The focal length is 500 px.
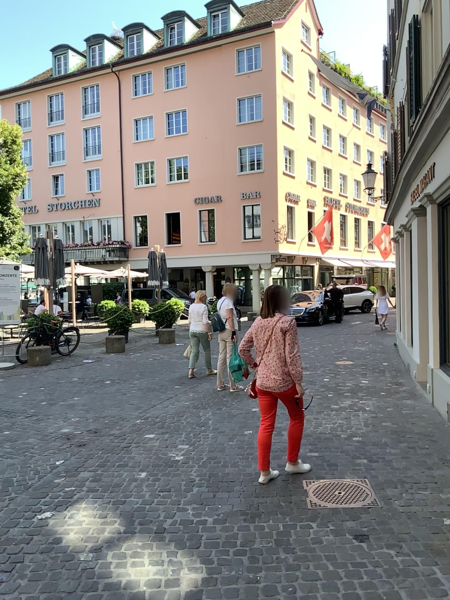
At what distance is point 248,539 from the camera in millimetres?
3105

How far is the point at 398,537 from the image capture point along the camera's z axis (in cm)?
306

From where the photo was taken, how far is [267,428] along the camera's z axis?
4152 millimetres

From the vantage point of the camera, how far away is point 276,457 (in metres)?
4.53

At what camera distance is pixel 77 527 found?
133 inches

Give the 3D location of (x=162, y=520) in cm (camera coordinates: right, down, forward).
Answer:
(-44, 152, 343)

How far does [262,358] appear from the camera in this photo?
4074 millimetres

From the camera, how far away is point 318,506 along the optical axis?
3.52 metres

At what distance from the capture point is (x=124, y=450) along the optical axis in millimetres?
4949

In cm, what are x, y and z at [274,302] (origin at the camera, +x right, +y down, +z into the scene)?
(40, 3, 415)

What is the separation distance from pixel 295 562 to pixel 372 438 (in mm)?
2378

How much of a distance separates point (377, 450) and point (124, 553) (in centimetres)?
257

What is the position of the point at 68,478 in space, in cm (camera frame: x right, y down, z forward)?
(-134, 153, 425)

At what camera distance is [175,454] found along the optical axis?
476cm
